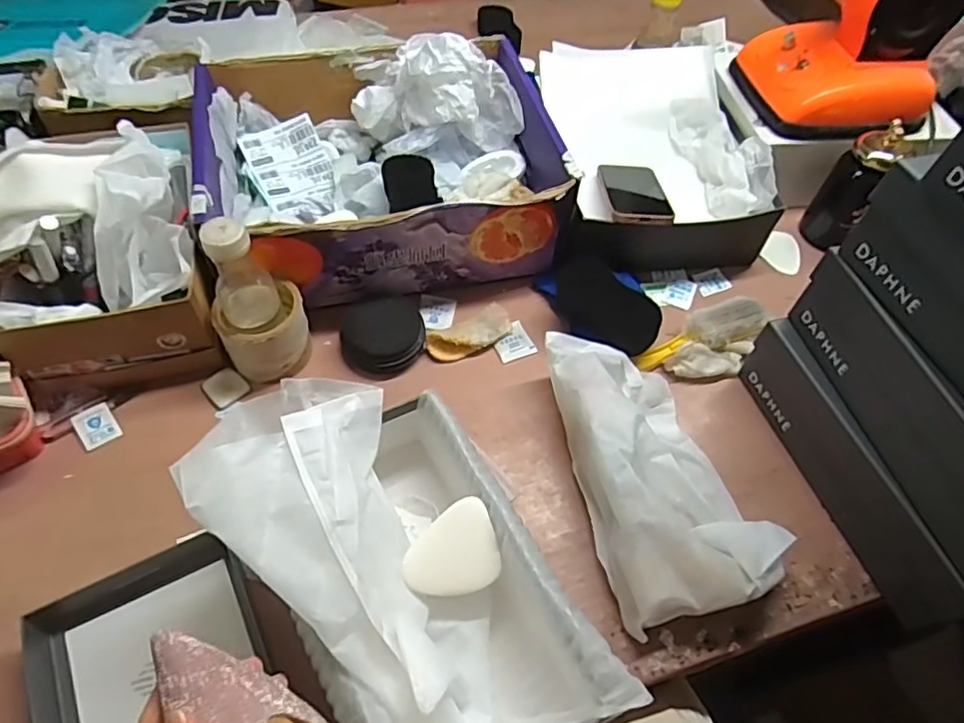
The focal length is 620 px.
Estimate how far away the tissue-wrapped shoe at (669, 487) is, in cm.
59.6
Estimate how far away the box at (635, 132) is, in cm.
82.2
